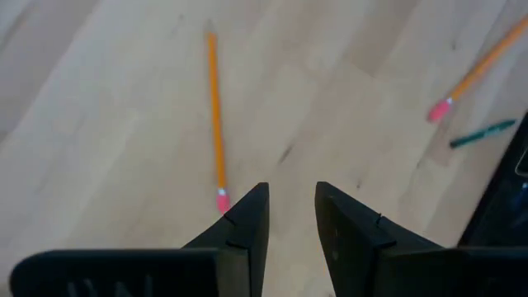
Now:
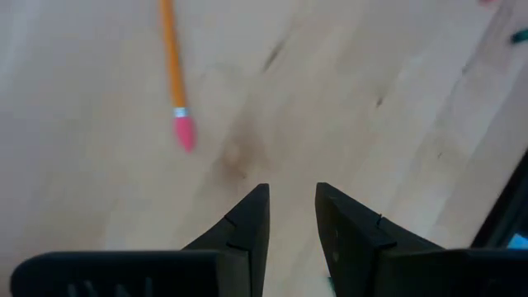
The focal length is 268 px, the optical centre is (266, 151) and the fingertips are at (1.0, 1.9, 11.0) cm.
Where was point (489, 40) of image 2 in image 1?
[434, 145]
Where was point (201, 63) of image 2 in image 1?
[238, 156]
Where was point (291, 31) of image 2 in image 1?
[298, 138]
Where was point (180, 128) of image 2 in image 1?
[221, 204]
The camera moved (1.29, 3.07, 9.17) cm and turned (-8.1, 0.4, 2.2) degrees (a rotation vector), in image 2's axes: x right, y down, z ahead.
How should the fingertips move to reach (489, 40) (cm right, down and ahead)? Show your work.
Same point in image 1: (434, 145)
Lens distortion: small
Without the rotation = (434, 145) rotated by (8.1, -0.4, -2.2) degrees = (433, 100)
Parallax in y = 100 − 40 = 60 px
Pixels from centre = 100 − 151 = -51 px
Depth = (focal length × move down − pixels from centre × move ahead) ÷ parallax = (268 × 3.07 − (-51) × 9.17) ÷ 60 = (822.76 − (-467.67)) ÷ 60 = 1290.43 ÷ 60 = 21.5 cm
Right of the camera ≈ 18.2 cm
Down from the camera ≈ -9.0 cm
From the fingertips = (right, down, depth) − fingertips = (18.2, -9.0, 21.5) − (1.0, 1.9, 11.0) = (17.2, -10.9, 10.5) cm
Is that point where the fingertips would close? no
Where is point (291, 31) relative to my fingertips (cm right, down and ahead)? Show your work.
Same point in image 1: (298, 138)
Lens distortion: small
Without the rotation = (298, 138) rotated by (8.1, -0.4, -2.2) degrees = (295, 98)
Parallax in y = 98 − 31 = 67 px
Pixels from centre = 98 − 151 = -53 px
Depth = (focal length × move down − pixels from centre × move ahead) ÷ parallax = (268 × 3.07 − (-53) × 9.17) ÷ 67 = (822.76 − (-486.01)) ÷ 67 = 1308.77 ÷ 67 = 19.5 cm
Right of the camera = (x − centre x) × depth ÷ focal length = (291 − 266) × 19.5 ÷ 268 = 1.8 cm
Down from the camera = (y − centre y) × depth ÷ focal length = (31 − 151) × 19.5 ÷ 268 = -8.7 cm
From the fingertips = (right, down, depth) − fingertips = (1.8, -8.7, 19.5) − (1.0, 1.9, 11.0) = (0.8, -10.6, 8.5) cm
Is that point where the fingertips would close? no
